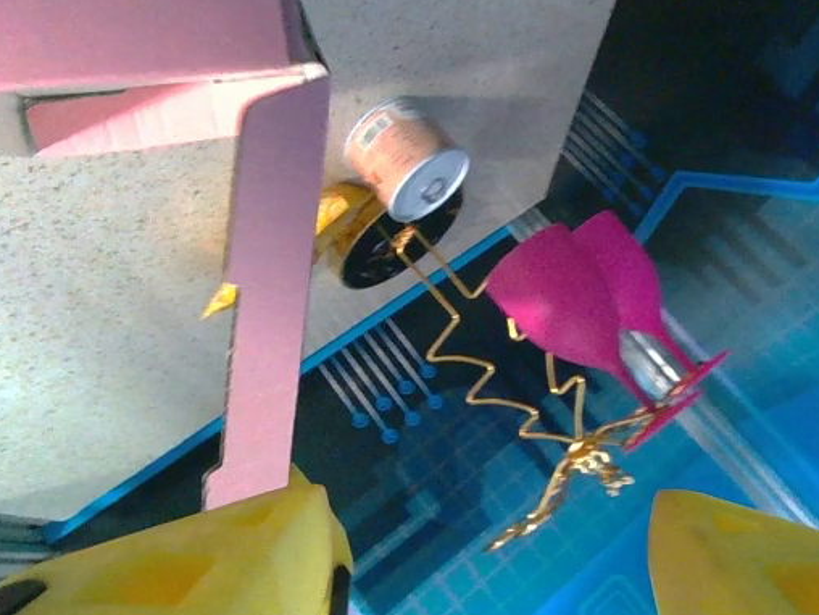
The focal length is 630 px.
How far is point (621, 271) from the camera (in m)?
0.541
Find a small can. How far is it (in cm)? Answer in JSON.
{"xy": [410, 162], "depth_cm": 45.6}
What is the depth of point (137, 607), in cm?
6.0
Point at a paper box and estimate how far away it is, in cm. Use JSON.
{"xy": [110, 44], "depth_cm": 11.5}
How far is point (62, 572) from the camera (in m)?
0.065
